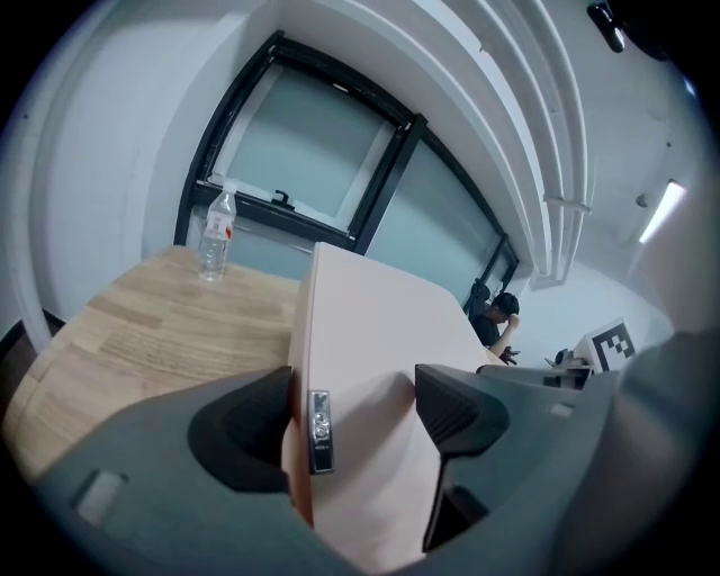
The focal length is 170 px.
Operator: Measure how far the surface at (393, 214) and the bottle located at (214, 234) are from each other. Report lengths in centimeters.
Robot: 99.7 cm
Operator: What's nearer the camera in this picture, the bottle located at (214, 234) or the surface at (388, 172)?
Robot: the bottle located at (214, 234)
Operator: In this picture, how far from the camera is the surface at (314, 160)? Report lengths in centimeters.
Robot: 74.9 cm
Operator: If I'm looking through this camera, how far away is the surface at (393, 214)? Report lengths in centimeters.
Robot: 105.8 cm
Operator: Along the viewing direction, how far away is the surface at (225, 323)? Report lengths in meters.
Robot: 0.257 m
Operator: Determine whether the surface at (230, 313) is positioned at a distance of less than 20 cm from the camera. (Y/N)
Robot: N
